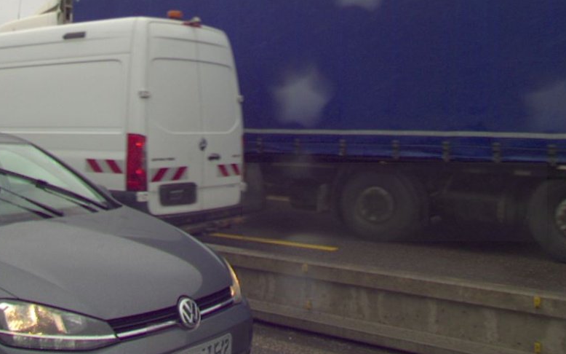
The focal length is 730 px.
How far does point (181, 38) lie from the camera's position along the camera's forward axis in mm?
6904

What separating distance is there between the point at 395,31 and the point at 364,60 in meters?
2.66

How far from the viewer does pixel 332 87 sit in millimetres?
6767

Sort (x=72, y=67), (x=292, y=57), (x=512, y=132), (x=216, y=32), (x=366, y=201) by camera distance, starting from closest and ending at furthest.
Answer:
1. (x=292, y=57)
2. (x=216, y=32)
3. (x=366, y=201)
4. (x=72, y=67)
5. (x=512, y=132)

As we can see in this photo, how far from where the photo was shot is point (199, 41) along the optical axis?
677cm

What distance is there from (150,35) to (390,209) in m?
2.81

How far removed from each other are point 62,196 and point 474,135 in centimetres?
536

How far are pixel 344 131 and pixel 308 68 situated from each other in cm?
78

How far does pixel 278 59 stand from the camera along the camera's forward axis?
6.31 meters

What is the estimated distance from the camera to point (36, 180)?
4737 mm

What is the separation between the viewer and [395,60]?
9.00 m

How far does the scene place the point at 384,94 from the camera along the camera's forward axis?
805 centimetres

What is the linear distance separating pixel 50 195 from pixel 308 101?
266 centimetres

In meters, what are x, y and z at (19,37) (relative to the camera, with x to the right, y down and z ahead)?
(-3.16, -1.62, 8.31)

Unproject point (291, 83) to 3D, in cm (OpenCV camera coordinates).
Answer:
(7, -78, 628)

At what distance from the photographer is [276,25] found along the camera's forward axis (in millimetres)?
6369

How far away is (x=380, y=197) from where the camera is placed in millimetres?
7784

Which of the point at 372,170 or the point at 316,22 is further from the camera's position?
the point at 372,170

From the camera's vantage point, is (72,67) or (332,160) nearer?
(332,160)

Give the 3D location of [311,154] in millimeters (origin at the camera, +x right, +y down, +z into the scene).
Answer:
(241, -190, 6444)

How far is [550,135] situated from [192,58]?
3920 mm

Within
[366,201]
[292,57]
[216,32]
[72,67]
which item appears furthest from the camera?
[72,67]

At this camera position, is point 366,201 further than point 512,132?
No
